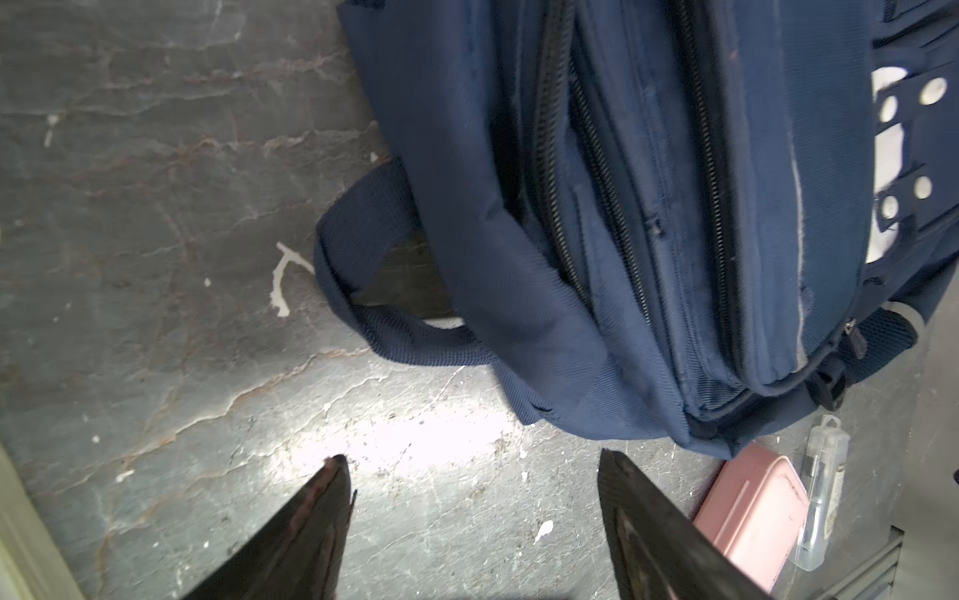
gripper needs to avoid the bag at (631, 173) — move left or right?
Left.

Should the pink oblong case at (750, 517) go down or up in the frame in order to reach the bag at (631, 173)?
Up.

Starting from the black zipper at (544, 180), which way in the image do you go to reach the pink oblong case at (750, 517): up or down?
Down.

